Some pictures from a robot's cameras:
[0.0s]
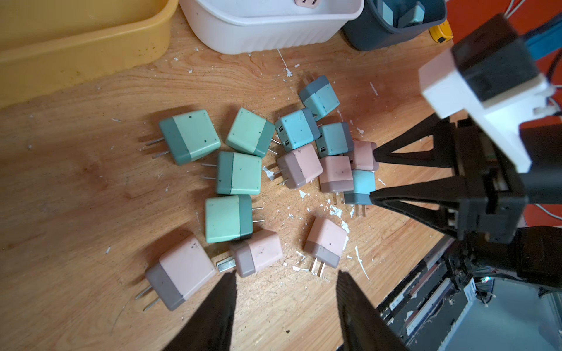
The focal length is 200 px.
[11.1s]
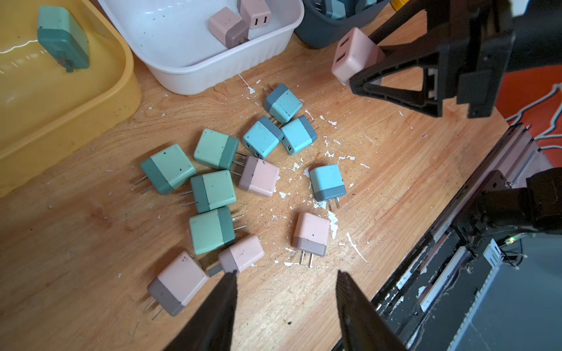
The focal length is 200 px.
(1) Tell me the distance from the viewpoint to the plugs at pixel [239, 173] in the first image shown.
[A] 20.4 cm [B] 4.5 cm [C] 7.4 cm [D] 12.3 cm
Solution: A
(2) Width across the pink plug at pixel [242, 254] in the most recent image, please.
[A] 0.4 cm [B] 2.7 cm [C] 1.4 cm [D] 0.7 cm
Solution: B
